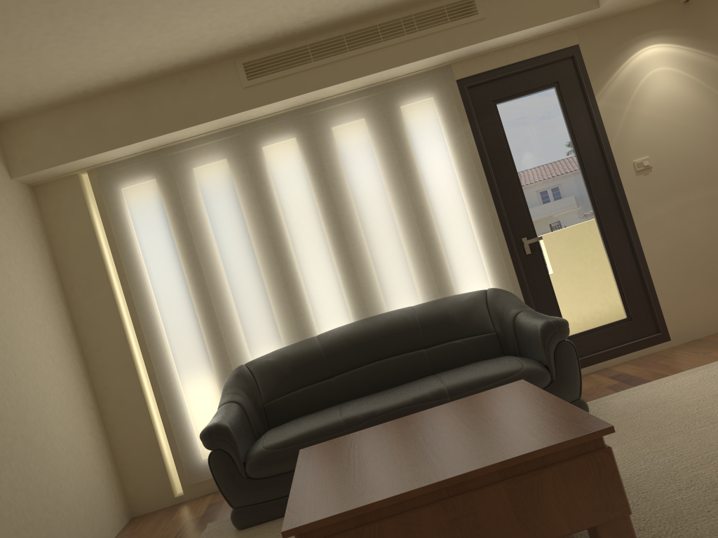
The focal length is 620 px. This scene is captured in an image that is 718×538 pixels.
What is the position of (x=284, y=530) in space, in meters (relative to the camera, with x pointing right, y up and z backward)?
(-0.25, -0.88, -2.09)

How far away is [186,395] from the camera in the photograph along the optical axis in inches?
184

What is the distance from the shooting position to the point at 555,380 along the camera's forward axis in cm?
373

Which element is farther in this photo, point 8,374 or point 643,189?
point 643,189

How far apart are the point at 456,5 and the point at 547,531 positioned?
376cm

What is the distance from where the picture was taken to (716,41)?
4.89 metres

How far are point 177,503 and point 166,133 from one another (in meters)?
2.73

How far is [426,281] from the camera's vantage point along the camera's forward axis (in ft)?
15.6

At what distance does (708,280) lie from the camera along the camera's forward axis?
484 centimetres

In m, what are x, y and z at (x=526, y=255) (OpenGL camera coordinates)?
(1.30, 0.11, -4.82)

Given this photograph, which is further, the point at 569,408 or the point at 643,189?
the point at 643,189

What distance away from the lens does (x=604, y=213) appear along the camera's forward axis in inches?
191

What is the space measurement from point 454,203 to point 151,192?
7.53 ft

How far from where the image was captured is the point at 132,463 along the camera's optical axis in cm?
465

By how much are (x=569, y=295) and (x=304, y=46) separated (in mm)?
2753

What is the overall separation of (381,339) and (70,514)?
223cm

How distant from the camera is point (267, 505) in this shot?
3.65 meters

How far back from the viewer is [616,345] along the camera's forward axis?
483 cm

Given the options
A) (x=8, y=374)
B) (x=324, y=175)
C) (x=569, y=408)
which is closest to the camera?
(x=569, y=408)

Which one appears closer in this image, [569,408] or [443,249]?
[569,408]

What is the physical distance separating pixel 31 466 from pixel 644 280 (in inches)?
173

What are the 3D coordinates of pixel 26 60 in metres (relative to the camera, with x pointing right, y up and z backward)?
(-1.94, 1.22, -3.62)

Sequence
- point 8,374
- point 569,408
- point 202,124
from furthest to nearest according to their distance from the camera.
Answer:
point 202,124
point 8,374
point 569,408
